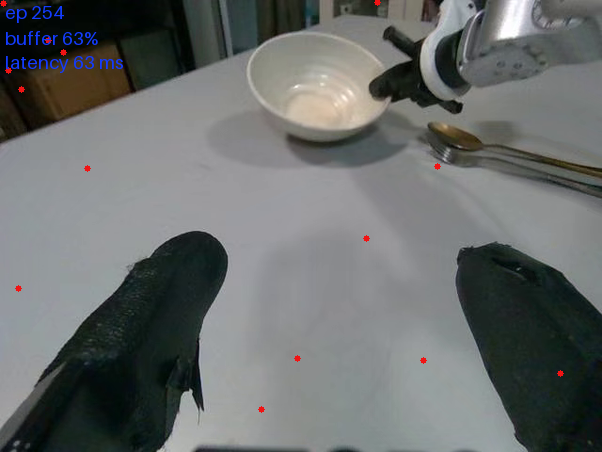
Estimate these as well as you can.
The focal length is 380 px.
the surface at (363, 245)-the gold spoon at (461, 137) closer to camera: the surface at (363, 245)
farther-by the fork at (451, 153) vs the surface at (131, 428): 14.1 inches
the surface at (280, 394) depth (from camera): 9.1 inches
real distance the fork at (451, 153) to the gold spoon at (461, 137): 1.3 inches
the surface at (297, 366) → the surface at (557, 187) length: 12.4 inches
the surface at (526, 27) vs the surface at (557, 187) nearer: the surface at (526, 27)
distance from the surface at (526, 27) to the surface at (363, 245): 7.8 inches
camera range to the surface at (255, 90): 15.9 inches
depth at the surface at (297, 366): 9.6 inches
